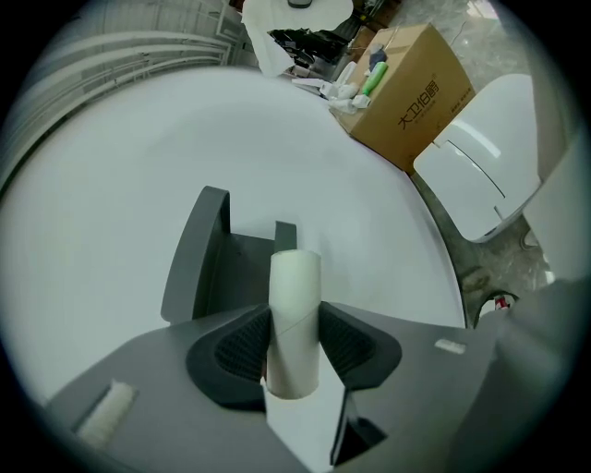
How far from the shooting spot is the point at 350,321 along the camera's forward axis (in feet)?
0.206

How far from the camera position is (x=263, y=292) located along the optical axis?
16.0 cm

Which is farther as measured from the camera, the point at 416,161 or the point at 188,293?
the point at 416,161

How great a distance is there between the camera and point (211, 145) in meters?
0.237

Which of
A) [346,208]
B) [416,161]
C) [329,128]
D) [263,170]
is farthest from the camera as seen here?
[329,128]

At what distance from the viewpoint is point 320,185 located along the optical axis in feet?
1.007

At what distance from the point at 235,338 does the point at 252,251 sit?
12.8cm

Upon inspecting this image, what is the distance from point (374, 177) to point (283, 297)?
0.562 m

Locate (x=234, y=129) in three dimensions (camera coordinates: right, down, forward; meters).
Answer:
(-0.158, -0.272, 0.291)

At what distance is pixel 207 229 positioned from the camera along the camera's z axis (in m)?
0.094

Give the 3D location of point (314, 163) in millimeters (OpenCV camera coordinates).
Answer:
(50, -188, 342)

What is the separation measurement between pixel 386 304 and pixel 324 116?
3.247 feet

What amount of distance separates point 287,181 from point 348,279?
217mm

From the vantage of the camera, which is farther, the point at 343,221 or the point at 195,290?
the point at 343,221

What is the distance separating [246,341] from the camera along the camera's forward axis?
0.206ft

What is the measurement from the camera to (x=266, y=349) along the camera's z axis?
0.283 ft

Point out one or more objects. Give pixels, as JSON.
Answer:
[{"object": "dark wall holder", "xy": [211, 269]}, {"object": "box", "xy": [406, 88]}]

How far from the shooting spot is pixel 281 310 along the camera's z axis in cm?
8.9
